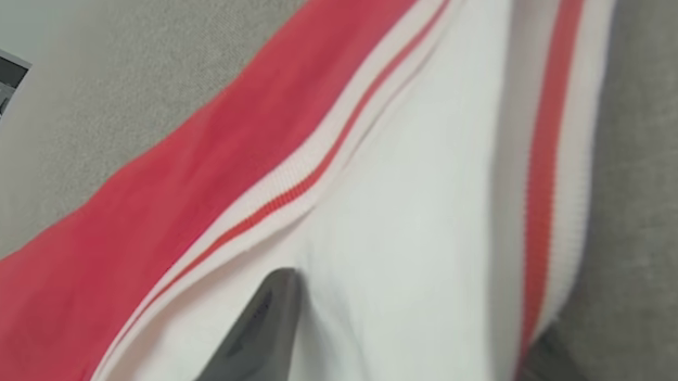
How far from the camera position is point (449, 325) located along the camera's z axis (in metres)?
0.080

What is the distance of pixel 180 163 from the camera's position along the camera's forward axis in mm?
152

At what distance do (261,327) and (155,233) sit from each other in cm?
7.8

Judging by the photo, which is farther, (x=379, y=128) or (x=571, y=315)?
(x=379, y=128)

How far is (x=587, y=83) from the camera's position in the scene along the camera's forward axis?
8.1cm

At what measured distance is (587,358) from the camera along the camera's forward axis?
0.243 ft

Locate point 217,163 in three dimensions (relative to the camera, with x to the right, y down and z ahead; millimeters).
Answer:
(-31, -7, 141)

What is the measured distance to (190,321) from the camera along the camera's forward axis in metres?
0.126

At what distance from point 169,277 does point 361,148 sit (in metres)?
0.065

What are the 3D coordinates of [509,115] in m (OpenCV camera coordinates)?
(0.027, -0.012, 0.081)

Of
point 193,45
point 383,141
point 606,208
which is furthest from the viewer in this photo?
point 193,45

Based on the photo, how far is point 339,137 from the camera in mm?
108

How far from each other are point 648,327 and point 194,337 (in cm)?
9.4

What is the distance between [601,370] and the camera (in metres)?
0.072

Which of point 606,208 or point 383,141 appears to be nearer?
point 606,208

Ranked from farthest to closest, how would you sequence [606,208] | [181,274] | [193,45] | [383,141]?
[193,45]
[181,274]
[383,141]
[606,208]

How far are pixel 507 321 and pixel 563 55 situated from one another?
4.3cm

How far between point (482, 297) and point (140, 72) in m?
0.206

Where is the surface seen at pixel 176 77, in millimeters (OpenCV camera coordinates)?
(-60, -42, 202)

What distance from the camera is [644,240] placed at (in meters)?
0.070

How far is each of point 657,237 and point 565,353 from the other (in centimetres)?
2.2

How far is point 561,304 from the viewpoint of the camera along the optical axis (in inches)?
2.99

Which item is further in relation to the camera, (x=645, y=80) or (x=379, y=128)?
(x=379, y=128)
